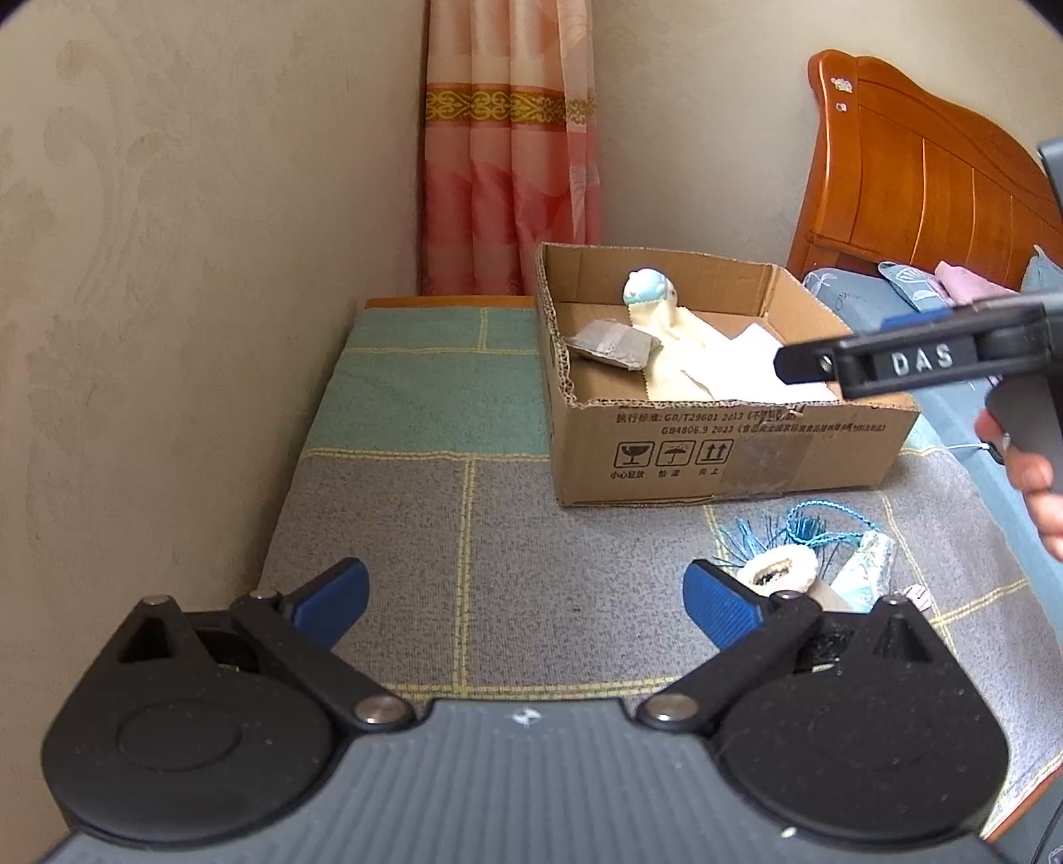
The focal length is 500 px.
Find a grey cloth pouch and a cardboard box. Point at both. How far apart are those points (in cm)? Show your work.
Grey cloth pouch: pixel (614, 343), depth: about 34.5 cm
Cardboard box: pixel (618, 448), depth: about 25.2 cm
Gap across the image: about 7.6 cm
Depth gap = 34.5 - 25.2 = 9.3 cm
Straight-line distance = sqrt(gap across the image^2 + depth gap^2) = sqrt(7.6^2 + 9.3^2) = 12.0 cm
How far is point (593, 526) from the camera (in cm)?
27.3
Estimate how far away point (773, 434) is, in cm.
25.4
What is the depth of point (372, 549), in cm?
25.5
